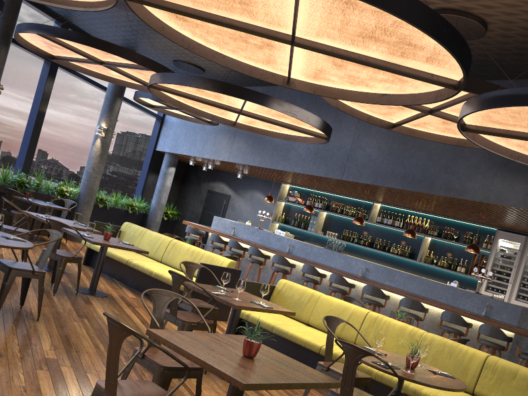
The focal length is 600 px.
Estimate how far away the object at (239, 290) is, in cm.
608.9
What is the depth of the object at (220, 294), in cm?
610.1
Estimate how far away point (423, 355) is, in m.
5.127
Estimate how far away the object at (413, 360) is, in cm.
474.7
